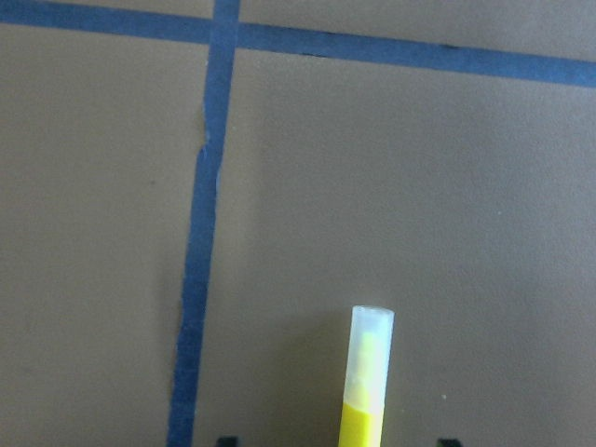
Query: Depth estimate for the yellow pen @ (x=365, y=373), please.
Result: 158 mm.
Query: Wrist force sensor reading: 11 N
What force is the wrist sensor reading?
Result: The wrist force sensor reads 11 N.
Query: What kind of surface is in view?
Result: A plain greyish-brown surface with tape lines
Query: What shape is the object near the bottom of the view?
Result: Long, thin and cylindrical
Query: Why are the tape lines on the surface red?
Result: They aren't red; they're blue.
